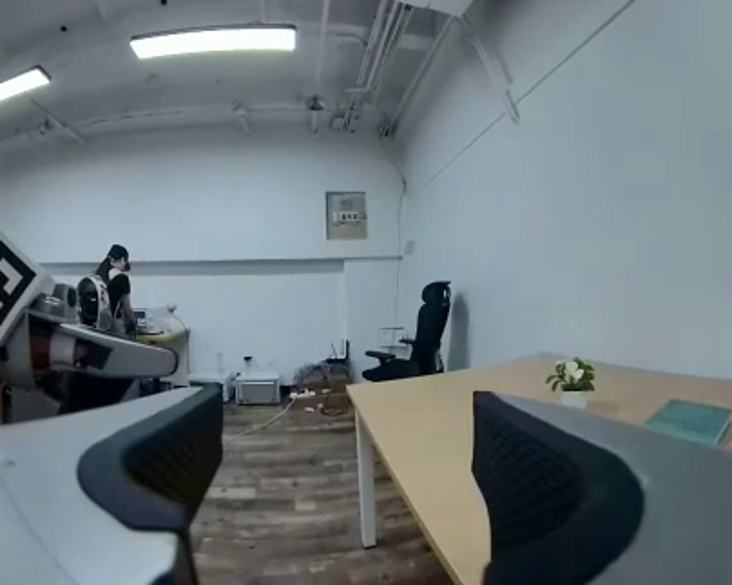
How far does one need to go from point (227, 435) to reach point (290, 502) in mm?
924

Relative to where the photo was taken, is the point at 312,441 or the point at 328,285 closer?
the point at 312,441

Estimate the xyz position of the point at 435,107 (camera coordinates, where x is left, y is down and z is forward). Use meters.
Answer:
(-0.640, -1.595, 2.066)

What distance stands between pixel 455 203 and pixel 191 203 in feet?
8.305

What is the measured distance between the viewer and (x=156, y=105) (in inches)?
76.94

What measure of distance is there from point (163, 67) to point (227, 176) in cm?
123.7

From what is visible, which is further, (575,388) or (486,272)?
(486,272)

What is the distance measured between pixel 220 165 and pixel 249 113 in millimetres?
636

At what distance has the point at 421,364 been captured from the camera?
1.958 meters

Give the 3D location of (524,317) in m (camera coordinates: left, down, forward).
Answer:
(-0.896, 0.155, 1.463)

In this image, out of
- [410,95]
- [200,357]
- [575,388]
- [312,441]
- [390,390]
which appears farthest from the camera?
[200,357]

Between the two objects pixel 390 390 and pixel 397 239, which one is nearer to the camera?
pixel 390 390

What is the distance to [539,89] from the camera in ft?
3.588

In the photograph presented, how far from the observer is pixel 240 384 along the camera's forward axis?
7.973 ft

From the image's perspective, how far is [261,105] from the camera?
7.177ft

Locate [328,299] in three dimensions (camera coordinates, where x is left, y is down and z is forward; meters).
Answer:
(0.385, 0.078, 2.836)

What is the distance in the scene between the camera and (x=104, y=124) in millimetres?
1888

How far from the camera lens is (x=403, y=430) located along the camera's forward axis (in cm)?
67.1

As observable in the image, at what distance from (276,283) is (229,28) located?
2.212 metres

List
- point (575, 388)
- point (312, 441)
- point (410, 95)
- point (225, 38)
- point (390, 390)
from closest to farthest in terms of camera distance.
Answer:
point (575, 388)
point (390, 390)
point (225, 38)
point (312, 441)
point (410, 95)

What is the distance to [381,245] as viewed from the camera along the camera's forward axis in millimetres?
2892

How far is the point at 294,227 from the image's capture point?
266.9 cm

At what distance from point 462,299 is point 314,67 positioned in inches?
94.70
